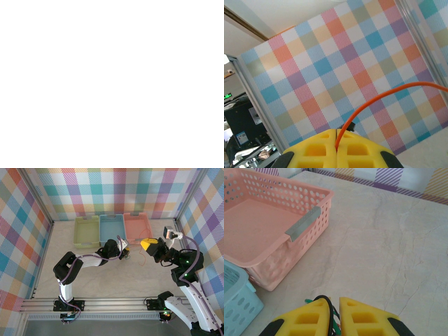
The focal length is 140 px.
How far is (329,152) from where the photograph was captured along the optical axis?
0.205 feet

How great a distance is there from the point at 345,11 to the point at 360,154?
883mm

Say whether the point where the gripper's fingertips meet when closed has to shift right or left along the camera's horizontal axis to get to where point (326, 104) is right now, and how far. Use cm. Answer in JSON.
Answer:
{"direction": "left", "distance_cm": 4.4}

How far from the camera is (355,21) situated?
81.8 centimetres

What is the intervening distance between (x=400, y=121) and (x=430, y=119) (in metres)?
0.196

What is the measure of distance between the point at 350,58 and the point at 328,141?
773 millimetres

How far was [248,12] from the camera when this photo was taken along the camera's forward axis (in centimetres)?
205.3

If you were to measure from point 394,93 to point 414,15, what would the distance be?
467 mm

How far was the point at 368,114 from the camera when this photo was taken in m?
0.821

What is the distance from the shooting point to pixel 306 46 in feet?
2.644

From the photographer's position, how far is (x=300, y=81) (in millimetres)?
805

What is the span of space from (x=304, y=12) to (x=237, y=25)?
1168 millimetres

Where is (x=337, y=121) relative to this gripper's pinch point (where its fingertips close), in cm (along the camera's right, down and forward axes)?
(2.0, 18.1, 72.2)

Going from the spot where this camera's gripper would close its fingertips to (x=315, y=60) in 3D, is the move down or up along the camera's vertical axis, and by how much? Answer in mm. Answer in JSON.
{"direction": "up", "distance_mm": 175}

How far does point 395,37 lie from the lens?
830mm

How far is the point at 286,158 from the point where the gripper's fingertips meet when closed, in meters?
0.041

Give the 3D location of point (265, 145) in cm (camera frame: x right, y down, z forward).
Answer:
(-43.2, 38.5, 86.0)

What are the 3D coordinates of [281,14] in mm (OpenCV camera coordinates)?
(-937, -1232, 2388)

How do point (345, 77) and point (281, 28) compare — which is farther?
point (281, 28)

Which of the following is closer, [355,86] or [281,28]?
[355,86]

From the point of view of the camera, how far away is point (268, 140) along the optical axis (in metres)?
0.882

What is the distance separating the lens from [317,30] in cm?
80.9

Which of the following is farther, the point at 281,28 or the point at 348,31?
the point at 281,28

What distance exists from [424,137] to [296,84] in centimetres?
84.1

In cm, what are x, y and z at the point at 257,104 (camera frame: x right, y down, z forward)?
(-43.2, 11.1, 77.1)
